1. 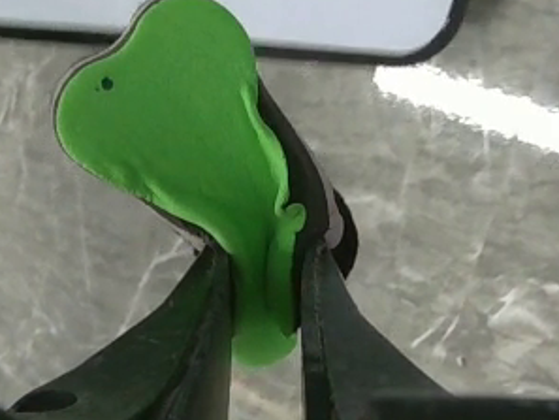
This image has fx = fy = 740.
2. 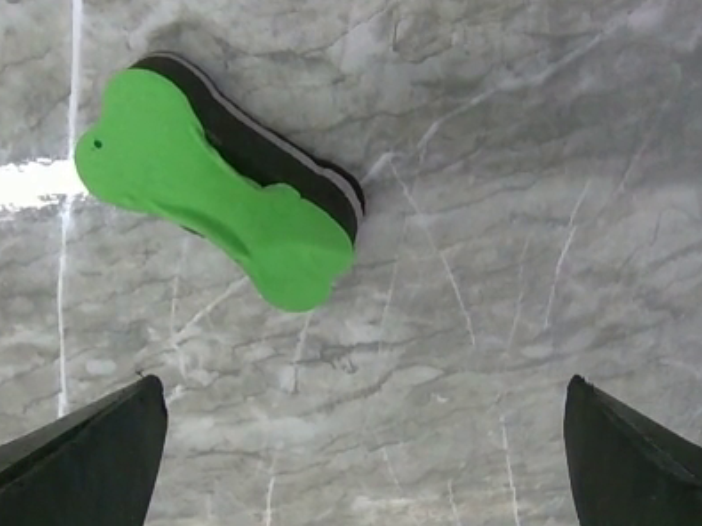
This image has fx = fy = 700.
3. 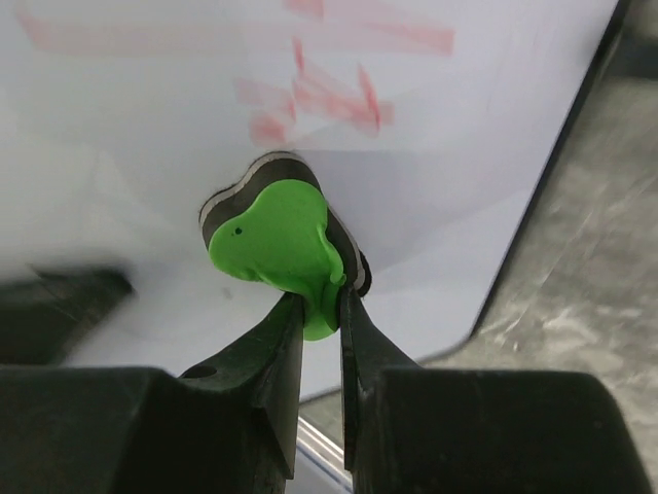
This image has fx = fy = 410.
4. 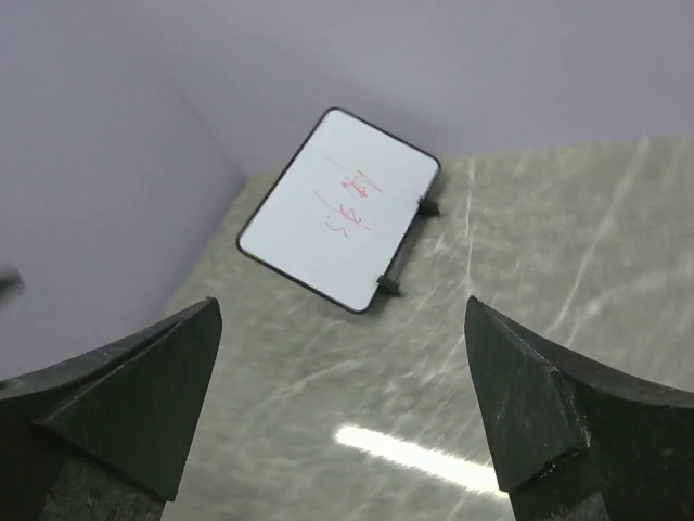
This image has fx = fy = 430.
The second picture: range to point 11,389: 9.3 inches.
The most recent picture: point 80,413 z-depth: 3.0 inches.
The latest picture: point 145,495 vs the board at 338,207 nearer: Point 145,495.
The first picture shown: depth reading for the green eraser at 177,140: 5.1 inches.
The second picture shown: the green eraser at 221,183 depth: 6.9 inches.
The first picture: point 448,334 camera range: 12.4 inches.
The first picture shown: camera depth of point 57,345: 19.6 inches.
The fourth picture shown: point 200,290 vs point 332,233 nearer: Point 332,233.
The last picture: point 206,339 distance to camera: 5.4 inches.
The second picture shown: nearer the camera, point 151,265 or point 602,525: Point 602,525.
